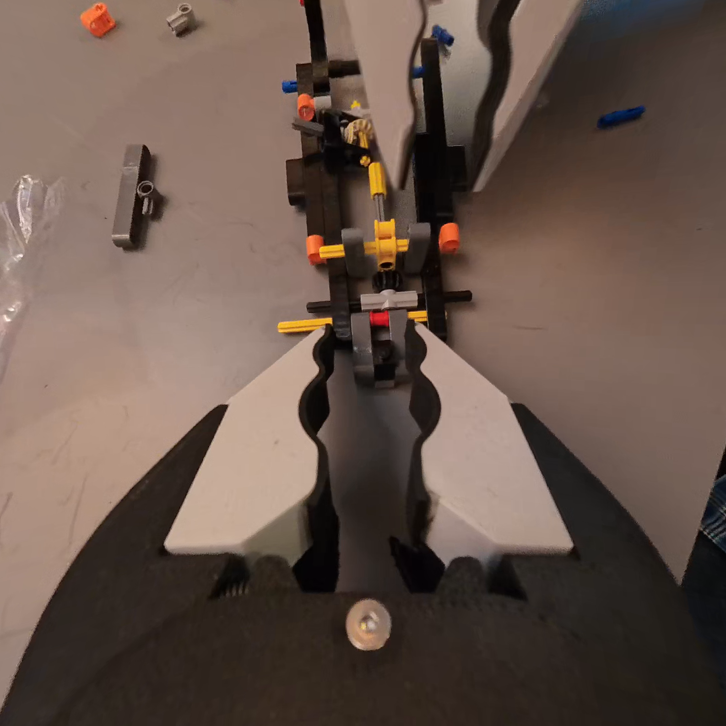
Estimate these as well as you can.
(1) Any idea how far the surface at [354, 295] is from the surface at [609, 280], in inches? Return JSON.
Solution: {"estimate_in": 4.7}
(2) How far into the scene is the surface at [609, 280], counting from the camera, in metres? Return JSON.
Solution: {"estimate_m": 0.169}
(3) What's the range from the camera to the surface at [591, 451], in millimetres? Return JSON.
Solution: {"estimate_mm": 147}
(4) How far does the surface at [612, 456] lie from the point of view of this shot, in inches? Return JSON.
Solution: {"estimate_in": 5.8}
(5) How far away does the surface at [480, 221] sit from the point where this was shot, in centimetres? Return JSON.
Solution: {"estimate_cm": 17.8}
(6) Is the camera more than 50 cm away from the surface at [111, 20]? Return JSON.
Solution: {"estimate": false}
